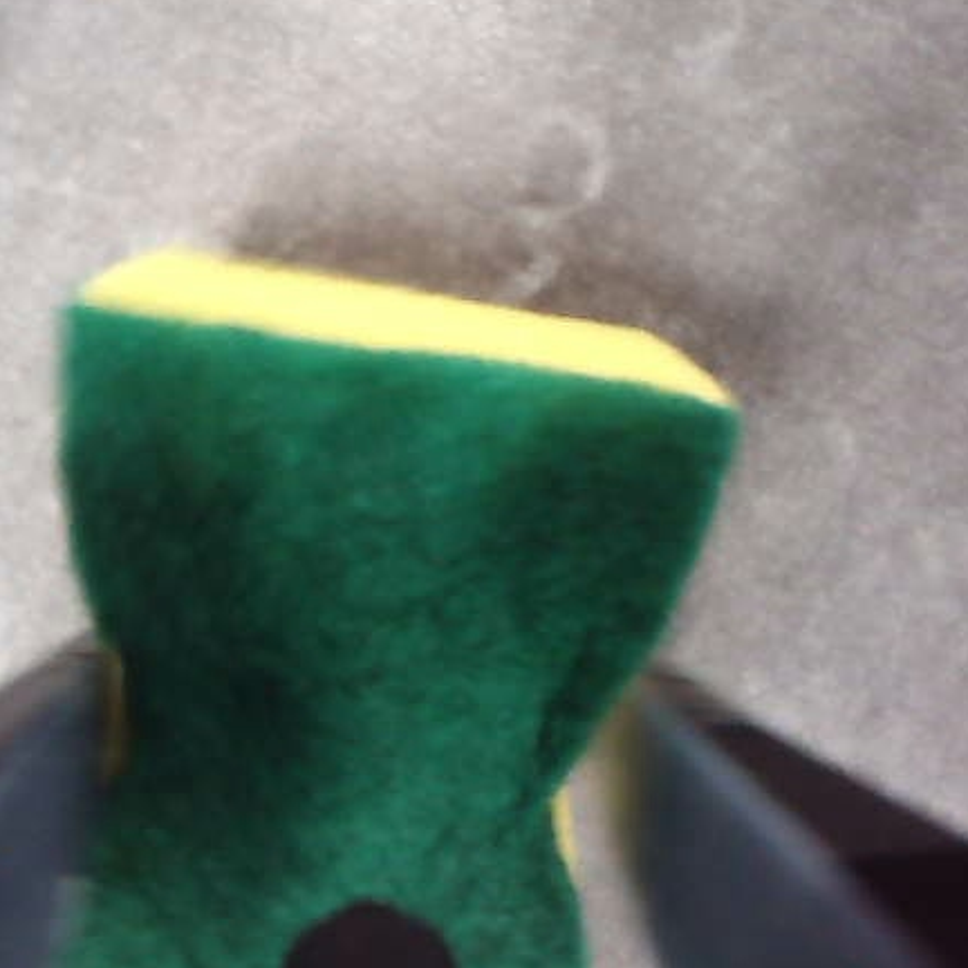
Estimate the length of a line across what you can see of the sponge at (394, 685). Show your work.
Real size ~ 7.4 cm
Opposite edges: (392, 917), (400, 287)
Size in the image = sqrt((400 - 392)**2 + (917 - 287)**2) = 630 px
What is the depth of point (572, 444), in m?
0.102
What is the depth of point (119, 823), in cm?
11.4
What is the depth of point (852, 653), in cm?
13.1
